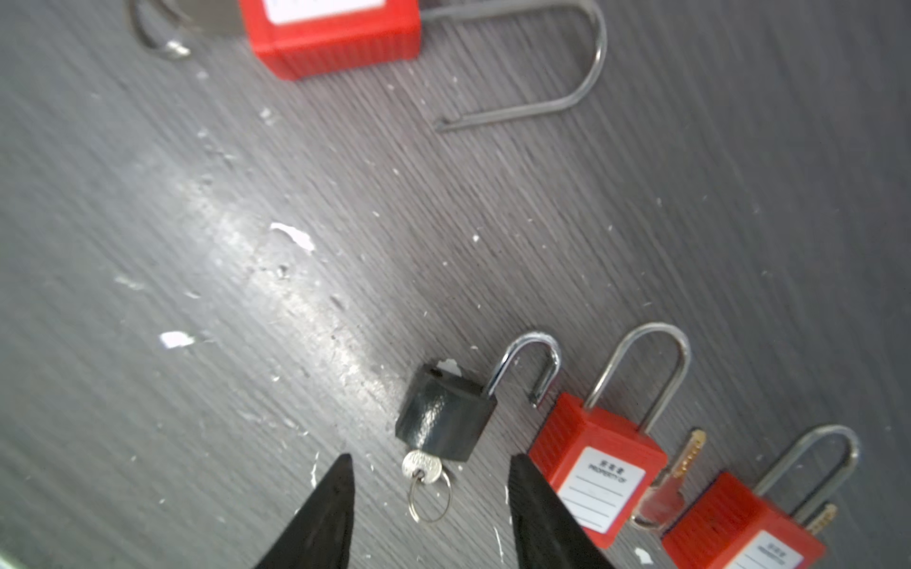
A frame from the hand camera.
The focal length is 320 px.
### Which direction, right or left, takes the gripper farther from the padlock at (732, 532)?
left

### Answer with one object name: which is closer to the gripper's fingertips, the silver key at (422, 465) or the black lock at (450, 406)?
black lock

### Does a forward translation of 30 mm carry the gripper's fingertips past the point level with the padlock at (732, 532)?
Yes.

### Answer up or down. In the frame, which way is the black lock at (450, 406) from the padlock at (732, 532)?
up

